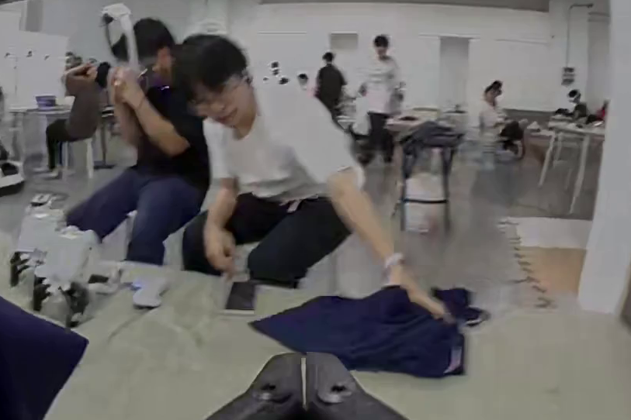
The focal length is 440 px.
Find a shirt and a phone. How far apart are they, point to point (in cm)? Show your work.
Shirt: at (293, 147), depth: about 120.1 cm
Phone: at (241, 291), depth: about 103.1 cm
Offset across the image: about 37.4 cm
Depth offset = 120.1 - 103.1 = 17.0 cm
Total distance = sqrt(offset across the image^2 + depth offset^2) = sqrt(37.4^2 + 17.0^2) = 41.1 cm
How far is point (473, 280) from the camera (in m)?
2.262
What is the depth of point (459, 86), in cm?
798.8
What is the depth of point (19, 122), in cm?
474.0
